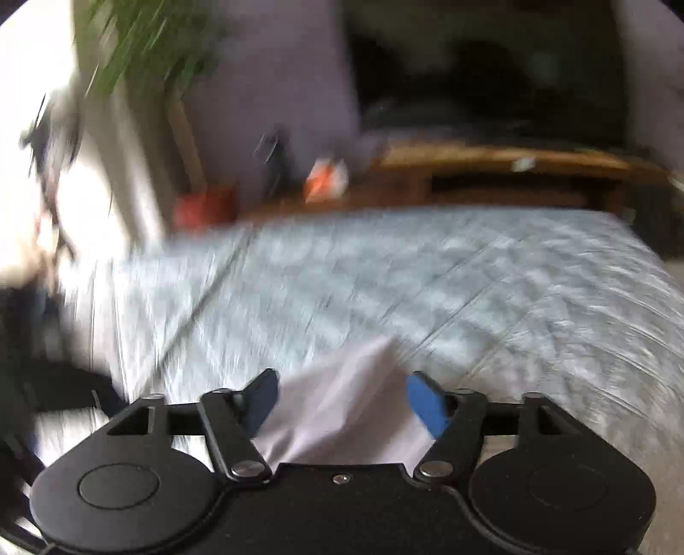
What margin of depth does the surface at [355, 407] have over the surface at [475, 397]? [centimeters]
=> 7.7
What margin of depth does the surface at [387, 378] have over the surface at [214, 501]? [centimeters]
=> 14.1
What margin of depth does the surface at [288, 370] have over the surface at [240, 442]? [centimeters]
=> 14.1
Between the surface at [475, 397] and the surface at [355, 407], how far is it? [centimeters]
=> 9.3
